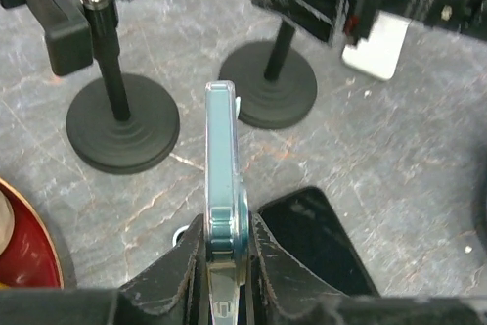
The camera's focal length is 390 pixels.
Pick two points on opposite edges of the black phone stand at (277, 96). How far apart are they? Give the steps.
Real size ≈ 10.6 cm
Edge pixels: (252, 43), (292, 125)
Size in the image = sqrt((292 - 252)^2 + (125 - 43)^2) = 91 px
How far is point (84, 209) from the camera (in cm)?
36.2
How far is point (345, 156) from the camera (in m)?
0.419
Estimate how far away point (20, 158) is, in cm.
37.1
